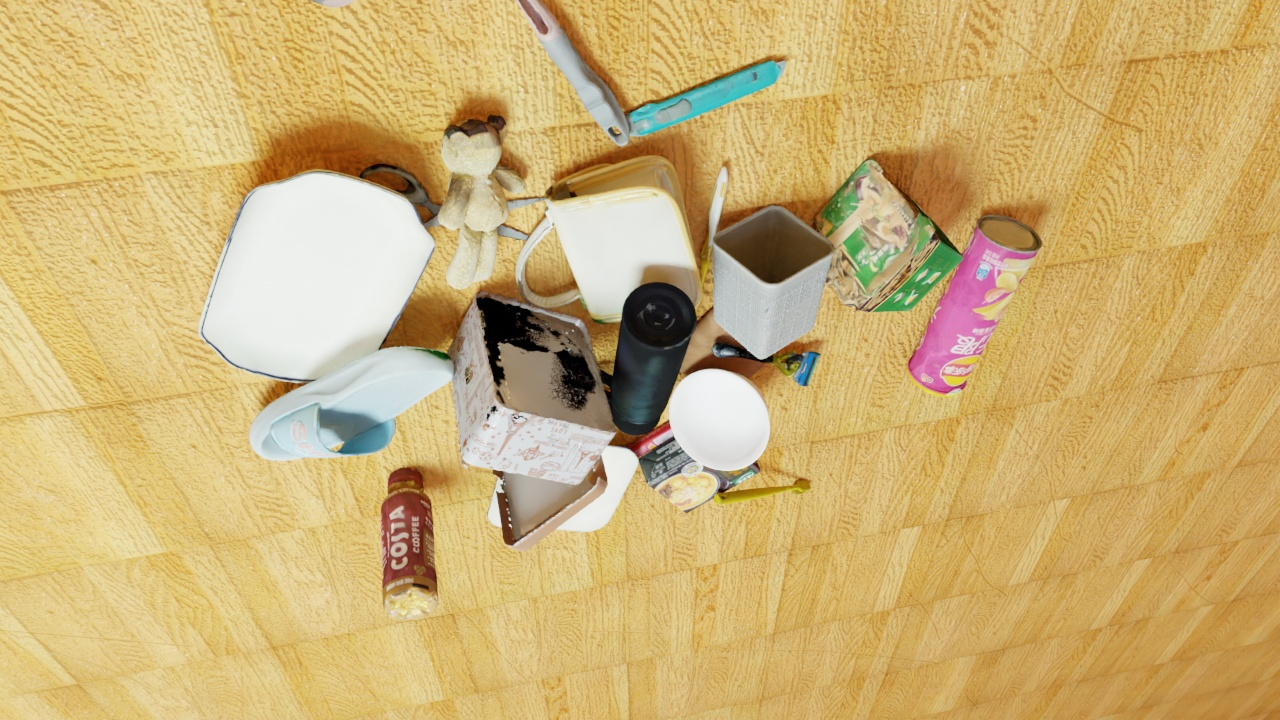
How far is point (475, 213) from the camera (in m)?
0.76
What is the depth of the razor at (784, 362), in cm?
102.4
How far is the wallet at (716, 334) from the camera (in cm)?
102.5
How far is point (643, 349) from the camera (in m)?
0.90
